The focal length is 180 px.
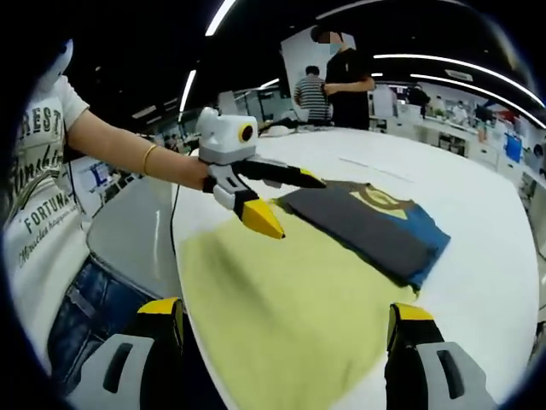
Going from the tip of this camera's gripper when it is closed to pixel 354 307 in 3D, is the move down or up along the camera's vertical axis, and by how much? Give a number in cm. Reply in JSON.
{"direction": "down", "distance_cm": 4.6}

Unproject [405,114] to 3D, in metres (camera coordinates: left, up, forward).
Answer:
(-1.581, 1.357, 1.620)

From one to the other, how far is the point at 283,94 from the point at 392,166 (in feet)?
11.46

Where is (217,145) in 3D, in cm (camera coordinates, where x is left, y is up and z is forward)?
(8.2, 9.5, 20.5)

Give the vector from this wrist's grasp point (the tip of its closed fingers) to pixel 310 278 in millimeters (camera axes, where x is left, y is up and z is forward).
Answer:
(-27, -21, 104)

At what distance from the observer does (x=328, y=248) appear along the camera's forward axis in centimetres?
26.9

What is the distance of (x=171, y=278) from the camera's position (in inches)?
10.22

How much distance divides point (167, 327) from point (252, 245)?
24.1 cm

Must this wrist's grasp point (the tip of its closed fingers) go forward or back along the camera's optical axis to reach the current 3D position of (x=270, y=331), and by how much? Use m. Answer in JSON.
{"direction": "forward", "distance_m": 0.050}

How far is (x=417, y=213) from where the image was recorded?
0.28 metres

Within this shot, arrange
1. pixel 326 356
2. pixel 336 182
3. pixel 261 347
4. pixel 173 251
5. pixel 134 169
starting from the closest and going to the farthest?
pixel 326 356 < pixel 261 347 < pixel 134 169 < pixel 173 251 < pixel 336 182

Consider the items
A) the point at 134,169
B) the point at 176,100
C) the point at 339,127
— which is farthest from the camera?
the point at 176,100

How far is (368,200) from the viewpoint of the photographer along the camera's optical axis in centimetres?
34.9

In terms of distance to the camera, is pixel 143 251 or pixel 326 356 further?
pixel 143 251

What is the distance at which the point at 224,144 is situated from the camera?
0.20 metres

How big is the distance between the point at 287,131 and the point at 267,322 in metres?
1.19

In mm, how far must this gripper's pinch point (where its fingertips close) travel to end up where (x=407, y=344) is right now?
88

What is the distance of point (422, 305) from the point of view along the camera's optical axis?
15.5cm

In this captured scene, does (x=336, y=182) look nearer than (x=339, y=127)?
Yes

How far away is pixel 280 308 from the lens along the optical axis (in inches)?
7.93

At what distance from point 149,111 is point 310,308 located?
561.2cm

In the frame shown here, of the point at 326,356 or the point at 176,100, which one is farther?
the point at 176,100

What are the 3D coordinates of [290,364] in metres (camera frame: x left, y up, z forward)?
(-0.009, -0.146, 0.142)

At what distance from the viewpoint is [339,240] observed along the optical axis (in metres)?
0.28

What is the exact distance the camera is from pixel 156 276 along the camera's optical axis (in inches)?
8.92

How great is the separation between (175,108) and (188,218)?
515.9 centimetres

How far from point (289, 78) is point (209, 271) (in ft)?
12.04
